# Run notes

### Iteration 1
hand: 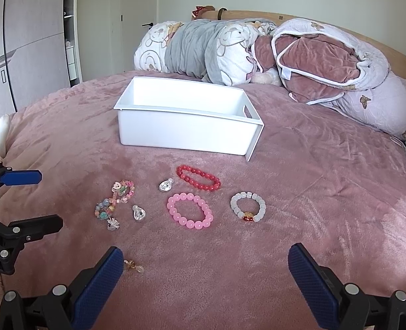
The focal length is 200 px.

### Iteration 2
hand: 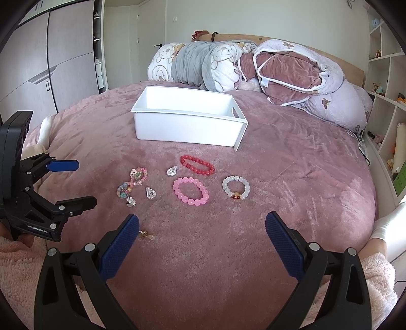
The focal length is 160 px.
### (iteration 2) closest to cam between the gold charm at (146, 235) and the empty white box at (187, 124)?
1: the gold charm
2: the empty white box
1: the gold charm

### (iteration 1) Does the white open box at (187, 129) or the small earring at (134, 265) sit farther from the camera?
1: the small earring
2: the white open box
2: the white open box

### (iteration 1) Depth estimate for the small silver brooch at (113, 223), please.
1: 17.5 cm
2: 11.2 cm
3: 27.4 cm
3: 27.4 cm

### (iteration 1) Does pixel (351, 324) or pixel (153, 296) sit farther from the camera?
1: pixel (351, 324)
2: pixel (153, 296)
2: pixel (153, 296)

